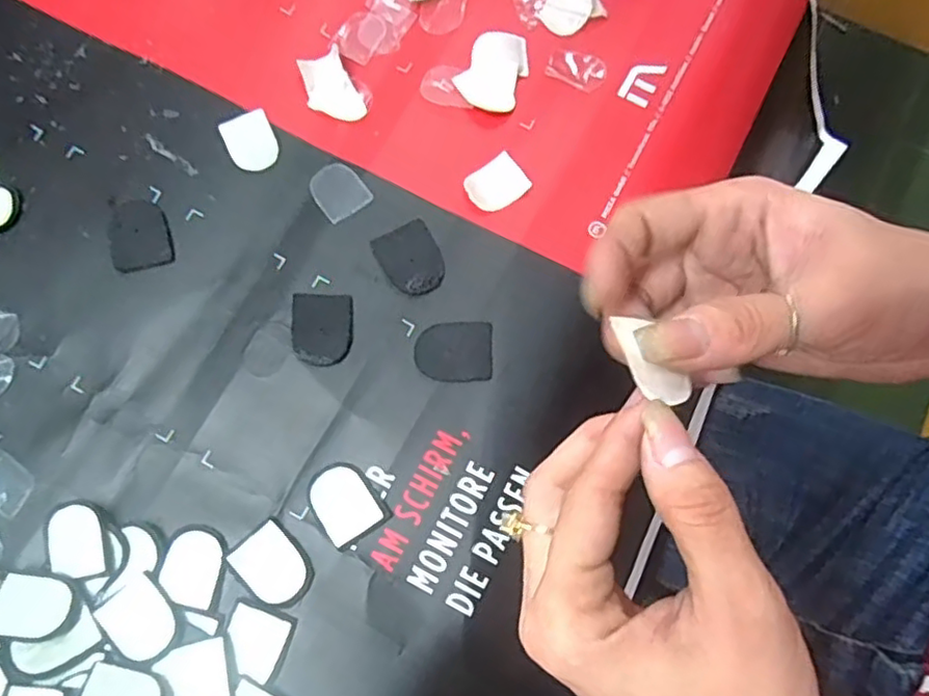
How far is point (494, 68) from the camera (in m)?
0.33
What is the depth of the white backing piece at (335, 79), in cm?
32.9
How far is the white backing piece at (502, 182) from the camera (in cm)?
31.6
